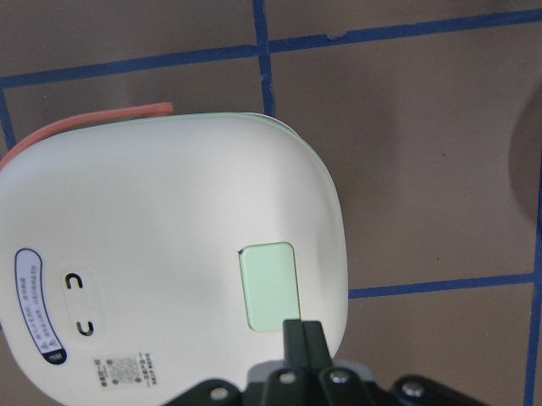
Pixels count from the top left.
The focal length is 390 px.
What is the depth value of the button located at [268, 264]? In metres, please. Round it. About 0.18 m.
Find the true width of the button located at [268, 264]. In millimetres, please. It measures about 25 mm.
